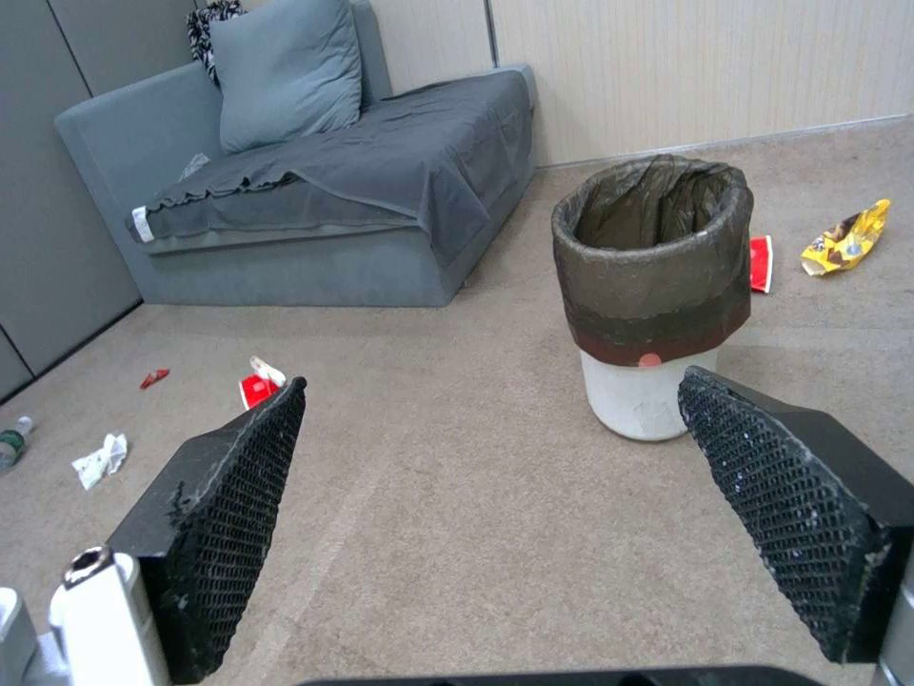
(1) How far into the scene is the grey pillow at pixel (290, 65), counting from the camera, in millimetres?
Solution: ~1644 millimetres.
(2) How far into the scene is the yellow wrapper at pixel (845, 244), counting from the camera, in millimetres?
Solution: ~911 millimetres.
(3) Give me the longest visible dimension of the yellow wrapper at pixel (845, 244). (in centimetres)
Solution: ~18.4 centimetres.
